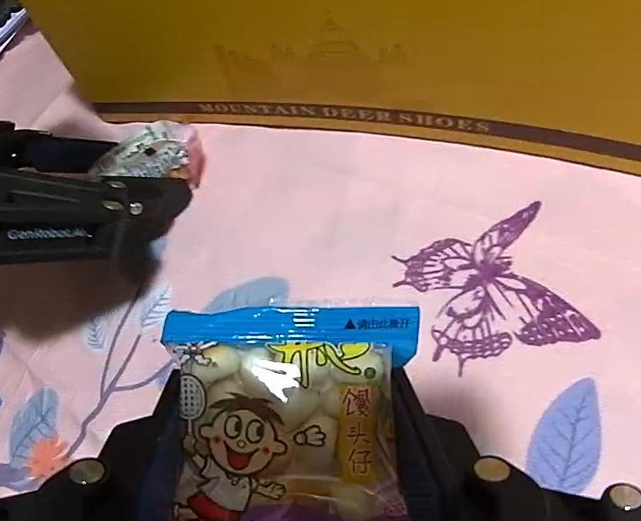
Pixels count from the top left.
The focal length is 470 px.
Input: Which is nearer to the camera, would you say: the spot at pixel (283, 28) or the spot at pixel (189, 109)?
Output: the spot at pixel (283, 28)
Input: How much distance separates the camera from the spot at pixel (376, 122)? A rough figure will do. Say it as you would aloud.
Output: eight inches
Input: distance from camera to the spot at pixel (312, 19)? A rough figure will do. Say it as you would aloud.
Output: six inches
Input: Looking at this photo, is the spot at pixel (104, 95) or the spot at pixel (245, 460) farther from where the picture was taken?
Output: the spot at pixel (104, 95)
